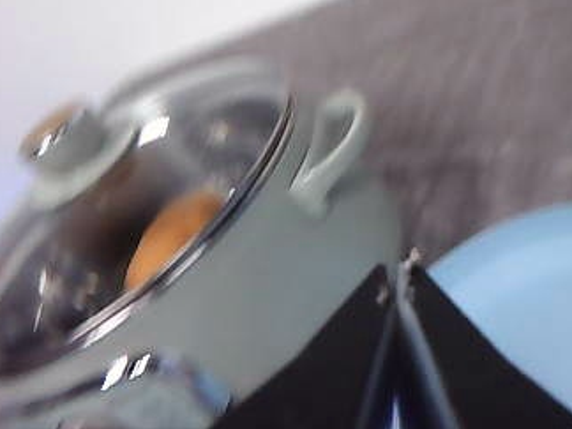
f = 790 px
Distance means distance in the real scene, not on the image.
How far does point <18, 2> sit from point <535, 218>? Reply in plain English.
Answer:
Point <18, 2> lies at a distance from point <535, 218> of about 924mm.
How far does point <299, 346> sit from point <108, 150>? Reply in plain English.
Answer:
Point <299, 346> lies at a distance from point <108, 150> of about 149mm.
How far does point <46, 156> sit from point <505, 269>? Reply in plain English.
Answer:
Point <46, 156> lies at a distance from point <505, 269> of about 251mm.
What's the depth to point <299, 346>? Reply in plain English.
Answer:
The z-distance from the camera to point <299, 346> is 405mm.
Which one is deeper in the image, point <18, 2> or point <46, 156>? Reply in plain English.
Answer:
Comparing point <18, 2> and point <46, 156>, the more distant object is point <18, 2>.
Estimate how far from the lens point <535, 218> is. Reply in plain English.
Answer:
From the lens, point <535, 218> is about 417mm away.
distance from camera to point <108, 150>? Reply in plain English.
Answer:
Point <108, 150> sits 448mm from the camera.
